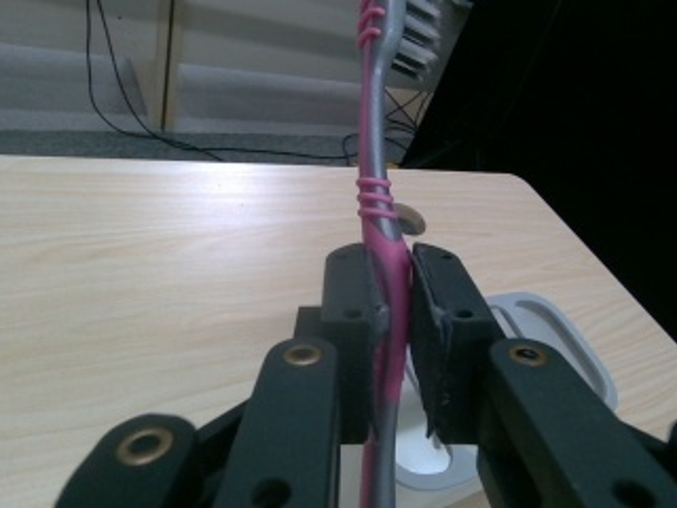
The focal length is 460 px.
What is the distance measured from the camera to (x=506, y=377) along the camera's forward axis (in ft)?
0.217

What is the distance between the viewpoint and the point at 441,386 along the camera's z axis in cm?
7.9

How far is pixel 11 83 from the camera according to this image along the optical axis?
124.0 centimetres

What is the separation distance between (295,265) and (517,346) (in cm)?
31.6

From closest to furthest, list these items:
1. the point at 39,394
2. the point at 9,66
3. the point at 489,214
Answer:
the point at 39,394, the point at 489,214, the point at 9,66

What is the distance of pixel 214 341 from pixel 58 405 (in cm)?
9.4

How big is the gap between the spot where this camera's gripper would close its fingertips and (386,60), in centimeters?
5.6

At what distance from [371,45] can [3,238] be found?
31.1 cm

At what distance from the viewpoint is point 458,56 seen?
1.415 m

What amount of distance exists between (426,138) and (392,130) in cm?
56.8

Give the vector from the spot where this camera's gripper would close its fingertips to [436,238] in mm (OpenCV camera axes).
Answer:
(91, -24, 364)

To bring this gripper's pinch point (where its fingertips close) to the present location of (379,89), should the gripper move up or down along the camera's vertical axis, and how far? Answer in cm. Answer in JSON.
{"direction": "up", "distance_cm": 4.8}

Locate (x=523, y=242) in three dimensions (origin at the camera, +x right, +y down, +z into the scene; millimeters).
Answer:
(214, -13, 527)

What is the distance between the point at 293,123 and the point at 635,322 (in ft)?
5.076

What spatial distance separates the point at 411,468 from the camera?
0.575ft

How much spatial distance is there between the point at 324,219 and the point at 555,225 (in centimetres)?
32.4

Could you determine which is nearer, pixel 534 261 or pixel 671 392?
pixel 671 392

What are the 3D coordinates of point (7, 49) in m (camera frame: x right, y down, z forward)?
(-0.847, -0.523, 1.179)

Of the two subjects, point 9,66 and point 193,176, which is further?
point 9,66

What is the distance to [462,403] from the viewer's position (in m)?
0.080

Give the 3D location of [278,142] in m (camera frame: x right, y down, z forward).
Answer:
(-0.228, -0.422, 1.750)

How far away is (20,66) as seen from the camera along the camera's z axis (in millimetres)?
1220

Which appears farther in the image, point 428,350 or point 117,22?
point 117,22

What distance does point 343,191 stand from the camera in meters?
0.479

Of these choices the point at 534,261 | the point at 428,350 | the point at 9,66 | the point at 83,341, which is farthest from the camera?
the point at 9,66

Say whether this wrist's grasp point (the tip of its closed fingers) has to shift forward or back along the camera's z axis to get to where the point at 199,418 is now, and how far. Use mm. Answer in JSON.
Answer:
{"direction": "forward", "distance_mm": 158}

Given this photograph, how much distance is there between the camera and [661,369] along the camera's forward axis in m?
0.440
